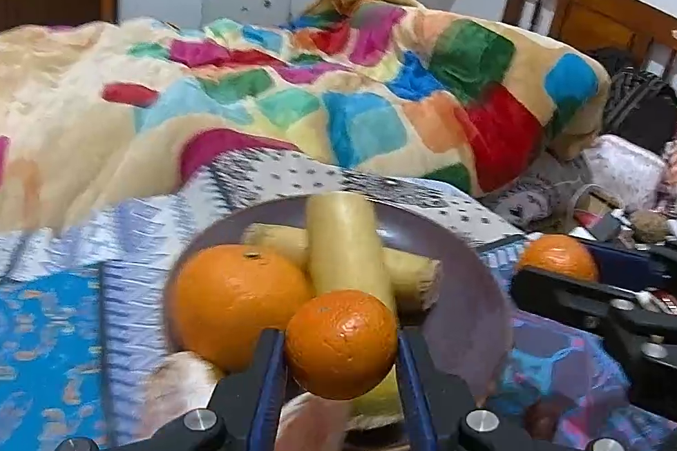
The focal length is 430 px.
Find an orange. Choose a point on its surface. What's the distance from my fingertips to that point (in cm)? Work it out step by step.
Where the fingertips would meet: pixel (342, 343), depth ≈ 13.1 cm
Orange: pixel (340, 340), depth ≈ 11.2 cm
Ahead = object depth - fingertip depth = 11.2 - 13.1 = -1.9 cm
Right of the fingertips ≈ -0.1 cm
Down from the fingertips ≈ -0.6 cm
Distance = sqrt(ahead^2 + right^2 + down^2) = sqrt((-1.9)^2 + (-0.1)^2 + (-0.6)^2) = 2.0 cm
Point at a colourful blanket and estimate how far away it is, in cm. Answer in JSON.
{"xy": [29, 128], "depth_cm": 39.7}
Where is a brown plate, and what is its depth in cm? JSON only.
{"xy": [466, 328], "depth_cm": 23.3}
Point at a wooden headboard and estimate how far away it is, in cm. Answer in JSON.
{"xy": [654, 41], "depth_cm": 96.9}
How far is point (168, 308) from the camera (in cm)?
20.5
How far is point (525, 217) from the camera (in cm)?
67.9
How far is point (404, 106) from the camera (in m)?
0.604
